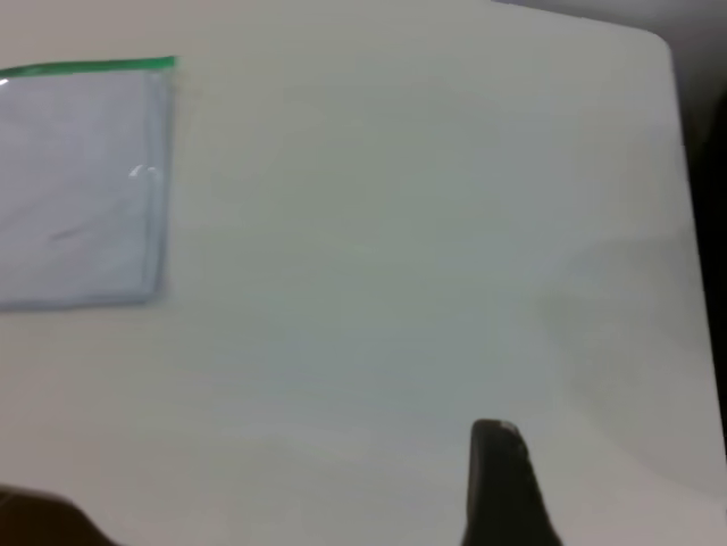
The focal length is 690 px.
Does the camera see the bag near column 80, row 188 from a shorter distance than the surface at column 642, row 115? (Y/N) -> Y
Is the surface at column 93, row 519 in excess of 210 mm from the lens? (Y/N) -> Y
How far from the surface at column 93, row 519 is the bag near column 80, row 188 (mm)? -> 254 mm
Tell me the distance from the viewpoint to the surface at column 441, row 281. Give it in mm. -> 540 mm
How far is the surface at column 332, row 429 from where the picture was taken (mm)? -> 473 mm
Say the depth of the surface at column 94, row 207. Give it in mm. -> 538 mm
